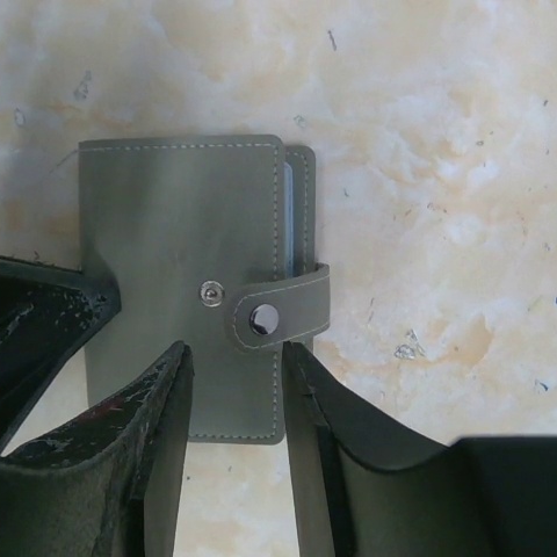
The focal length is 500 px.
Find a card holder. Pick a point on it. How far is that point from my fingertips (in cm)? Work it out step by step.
Where the fingertips would meet: at (238, 351), depth ≈ 14.9 cm
Card holder: at (199, 203), depth ≈ 16.5 cm
Forward = object depth − fingertip depth = 16.5 − 14.9 = 1.6 cm
Right of the fingertips ≈ -1.4 cm
Down from the fingertips ≈ -4.6 cm
Straight-line distance = √(forward² + right² + down²) = √(1.6² + (-1.4)² + (-4.6)²) = 5.1 cm
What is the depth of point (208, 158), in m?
0.163
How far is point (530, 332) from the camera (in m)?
0.196
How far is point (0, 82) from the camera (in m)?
0.176
